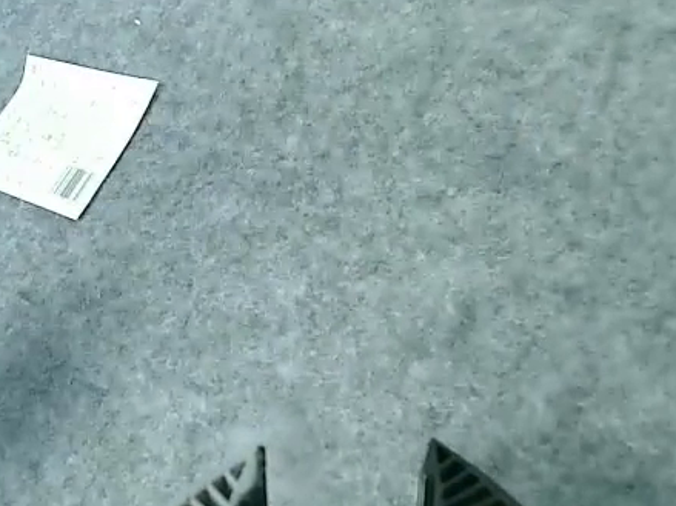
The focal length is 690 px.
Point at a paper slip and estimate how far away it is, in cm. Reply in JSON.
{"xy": [51, 148], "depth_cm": 28.6}
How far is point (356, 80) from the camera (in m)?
0.234
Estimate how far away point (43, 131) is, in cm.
29.2
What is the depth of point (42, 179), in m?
0.282
